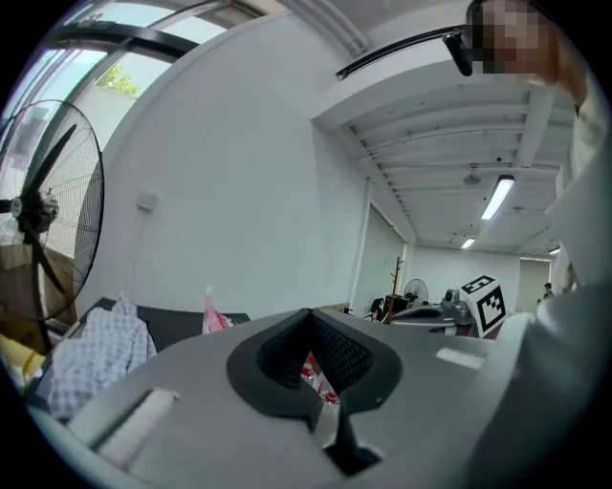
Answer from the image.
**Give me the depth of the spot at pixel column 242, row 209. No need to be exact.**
79 centimeters

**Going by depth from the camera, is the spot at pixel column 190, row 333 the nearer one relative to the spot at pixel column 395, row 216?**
Yes

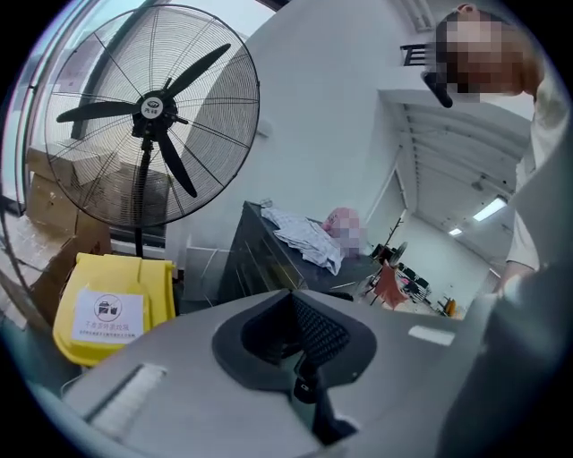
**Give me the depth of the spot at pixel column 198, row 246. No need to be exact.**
79 centimeters

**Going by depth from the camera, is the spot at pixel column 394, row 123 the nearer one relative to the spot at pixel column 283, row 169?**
No

